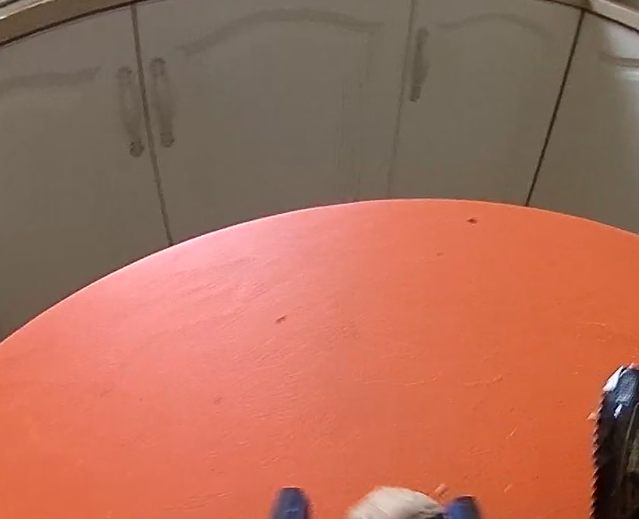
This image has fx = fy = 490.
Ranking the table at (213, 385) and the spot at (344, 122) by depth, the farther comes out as the spot at (344, 122).
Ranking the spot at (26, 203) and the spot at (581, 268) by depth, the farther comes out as the spot at (26, 203).
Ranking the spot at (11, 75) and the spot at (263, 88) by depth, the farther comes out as the spot at (263, 88).
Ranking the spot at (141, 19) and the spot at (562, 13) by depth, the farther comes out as the spot at (562, 13).
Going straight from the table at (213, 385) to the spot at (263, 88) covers 676 mm.
